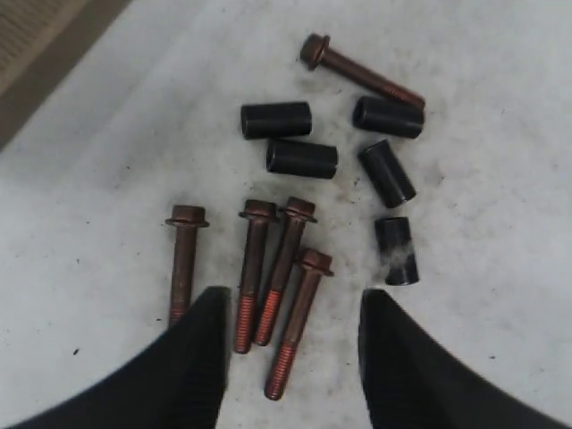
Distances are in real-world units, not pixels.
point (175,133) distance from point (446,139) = 153 millimetres.
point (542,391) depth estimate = 257 millimetres.
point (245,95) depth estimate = 234 millimetres.
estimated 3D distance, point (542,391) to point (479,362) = 45 millimetres.
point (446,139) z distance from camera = 257 millimetres.
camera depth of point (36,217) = 208 millimetres.
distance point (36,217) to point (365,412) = 191 millimetres.
